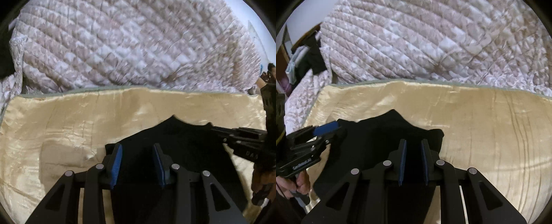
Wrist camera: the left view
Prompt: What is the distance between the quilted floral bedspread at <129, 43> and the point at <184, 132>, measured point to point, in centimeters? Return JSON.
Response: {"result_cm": 23.8}

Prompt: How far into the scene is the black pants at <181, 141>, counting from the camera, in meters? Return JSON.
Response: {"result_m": 0.158}

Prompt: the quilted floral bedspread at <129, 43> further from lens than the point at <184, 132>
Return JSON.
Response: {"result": true}

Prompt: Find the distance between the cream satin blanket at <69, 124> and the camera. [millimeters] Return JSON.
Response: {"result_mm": 170}

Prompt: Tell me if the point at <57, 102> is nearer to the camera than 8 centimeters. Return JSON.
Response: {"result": false}

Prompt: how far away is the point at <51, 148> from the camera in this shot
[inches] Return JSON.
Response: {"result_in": 5.1}

